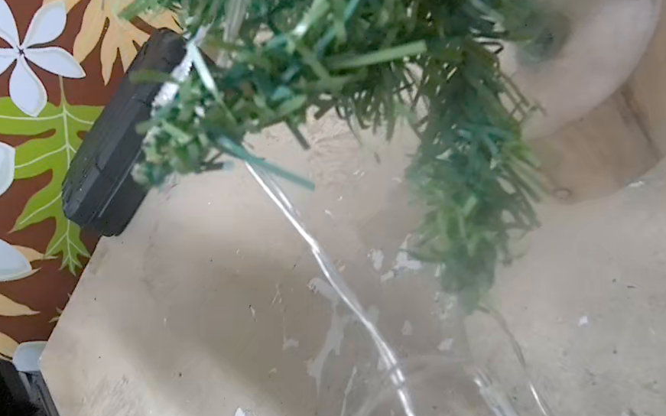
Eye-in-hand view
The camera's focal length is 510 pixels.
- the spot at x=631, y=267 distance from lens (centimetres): 20.9
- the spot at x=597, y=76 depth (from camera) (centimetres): 19.8
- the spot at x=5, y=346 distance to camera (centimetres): 68.5
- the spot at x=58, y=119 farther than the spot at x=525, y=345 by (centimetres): 47.7
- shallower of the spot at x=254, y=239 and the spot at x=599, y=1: spot at x=599, y=1
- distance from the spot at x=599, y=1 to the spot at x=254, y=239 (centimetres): 28.8
